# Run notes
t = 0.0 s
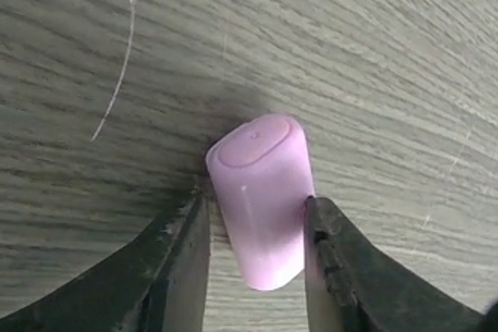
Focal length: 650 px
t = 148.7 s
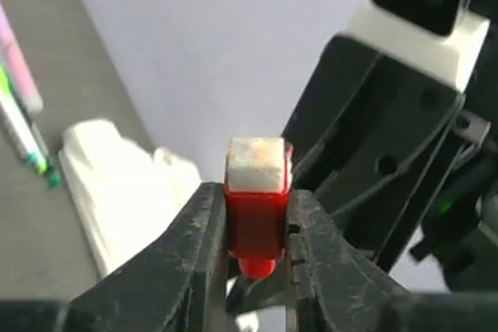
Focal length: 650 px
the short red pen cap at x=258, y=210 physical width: 0.012m
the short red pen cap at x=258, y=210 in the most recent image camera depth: 0.130m
